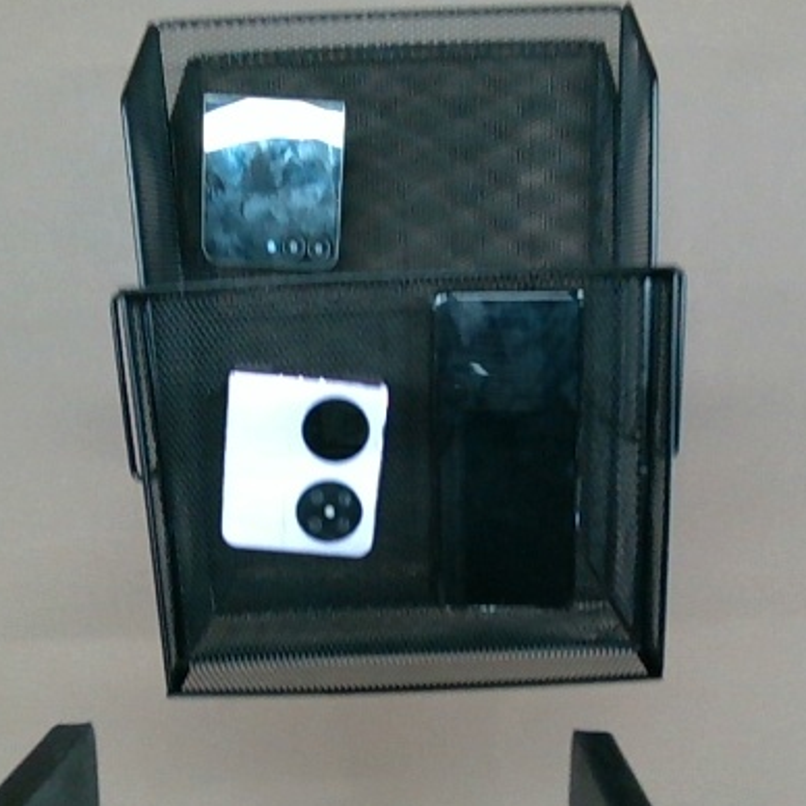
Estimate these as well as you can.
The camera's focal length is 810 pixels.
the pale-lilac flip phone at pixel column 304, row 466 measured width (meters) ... 0.07
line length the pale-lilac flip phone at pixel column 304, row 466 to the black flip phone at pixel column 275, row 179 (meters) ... 0.15
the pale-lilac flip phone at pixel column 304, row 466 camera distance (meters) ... 0.38
